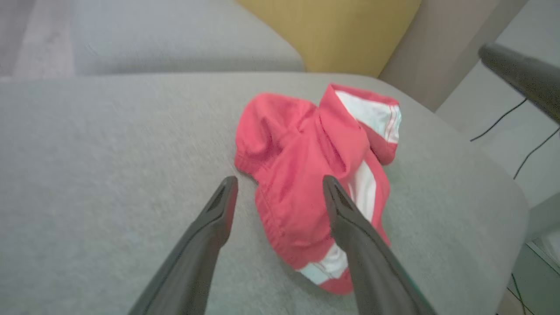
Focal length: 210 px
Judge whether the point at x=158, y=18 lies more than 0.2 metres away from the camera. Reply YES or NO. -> YES.
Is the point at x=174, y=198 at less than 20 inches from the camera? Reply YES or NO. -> YES.
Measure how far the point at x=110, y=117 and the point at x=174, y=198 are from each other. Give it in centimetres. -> 13.6 centimetres.
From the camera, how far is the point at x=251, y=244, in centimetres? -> 17.2 centimetres.
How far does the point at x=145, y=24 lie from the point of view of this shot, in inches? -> 19.0 inches.
